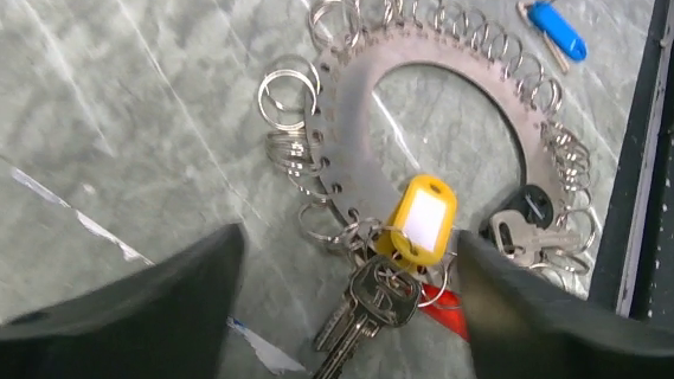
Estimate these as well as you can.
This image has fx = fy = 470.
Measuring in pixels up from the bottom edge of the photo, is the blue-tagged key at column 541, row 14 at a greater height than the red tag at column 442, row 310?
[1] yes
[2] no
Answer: 1
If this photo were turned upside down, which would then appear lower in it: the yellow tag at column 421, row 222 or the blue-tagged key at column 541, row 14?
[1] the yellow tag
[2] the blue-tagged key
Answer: 2
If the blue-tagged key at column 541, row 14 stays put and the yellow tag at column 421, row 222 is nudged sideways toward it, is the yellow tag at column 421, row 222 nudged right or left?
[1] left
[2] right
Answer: 2
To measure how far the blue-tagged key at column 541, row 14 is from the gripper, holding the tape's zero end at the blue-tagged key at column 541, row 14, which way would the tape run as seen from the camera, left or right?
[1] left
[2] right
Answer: 1
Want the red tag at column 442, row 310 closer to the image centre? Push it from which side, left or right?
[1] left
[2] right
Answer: 2
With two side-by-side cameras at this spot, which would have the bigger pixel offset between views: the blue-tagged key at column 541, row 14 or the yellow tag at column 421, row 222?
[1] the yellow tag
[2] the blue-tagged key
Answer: 1
